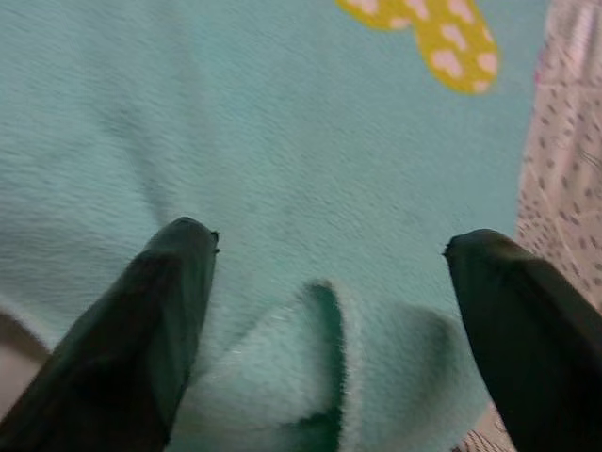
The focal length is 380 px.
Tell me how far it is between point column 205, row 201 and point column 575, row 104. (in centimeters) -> 29.4cm
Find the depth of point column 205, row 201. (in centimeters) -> 12.8cm
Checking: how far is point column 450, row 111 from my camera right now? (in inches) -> 8.4in
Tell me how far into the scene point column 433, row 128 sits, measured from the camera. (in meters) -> 0.202m
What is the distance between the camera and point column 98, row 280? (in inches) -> 4.3in
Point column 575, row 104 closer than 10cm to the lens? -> no
